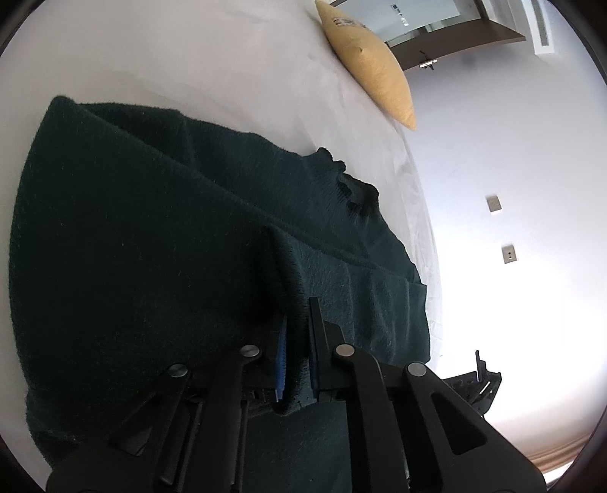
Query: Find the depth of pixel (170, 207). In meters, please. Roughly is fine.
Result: 0.10
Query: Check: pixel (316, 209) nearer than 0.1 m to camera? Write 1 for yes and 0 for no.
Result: 0
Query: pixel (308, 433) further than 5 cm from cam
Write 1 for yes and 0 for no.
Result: 1
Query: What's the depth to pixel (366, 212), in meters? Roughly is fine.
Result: 0.27
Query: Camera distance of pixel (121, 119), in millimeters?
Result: 84
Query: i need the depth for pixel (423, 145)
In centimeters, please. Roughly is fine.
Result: 162
